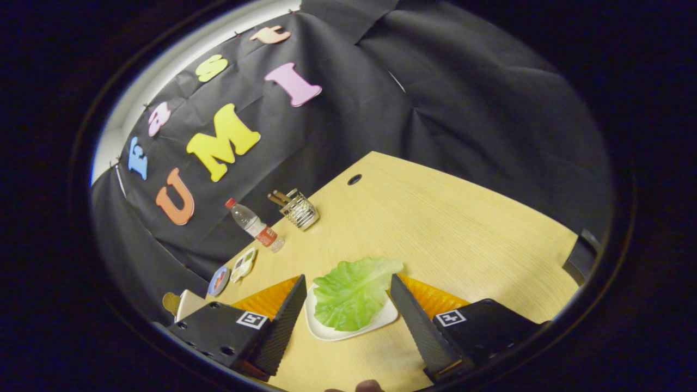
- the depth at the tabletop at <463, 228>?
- about 20 cm
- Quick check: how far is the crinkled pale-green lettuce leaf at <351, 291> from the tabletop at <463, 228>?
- about 18 cm
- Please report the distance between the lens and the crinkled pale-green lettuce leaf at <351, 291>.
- about 20 cm
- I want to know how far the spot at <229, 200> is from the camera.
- about 40 cm
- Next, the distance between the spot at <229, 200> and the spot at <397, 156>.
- about 76 cm
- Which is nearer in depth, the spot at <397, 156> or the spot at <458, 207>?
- the spot at <458, 207>
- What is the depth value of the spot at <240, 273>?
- about 47 cm
